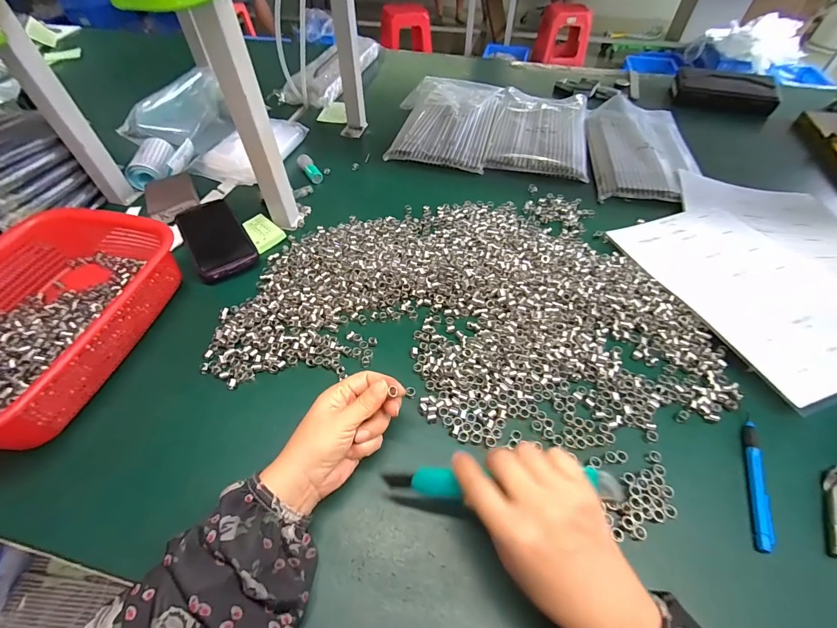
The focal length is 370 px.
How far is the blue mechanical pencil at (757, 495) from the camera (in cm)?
32.9
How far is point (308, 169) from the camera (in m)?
0.63
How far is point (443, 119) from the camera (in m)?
0.74
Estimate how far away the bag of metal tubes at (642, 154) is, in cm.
68.7
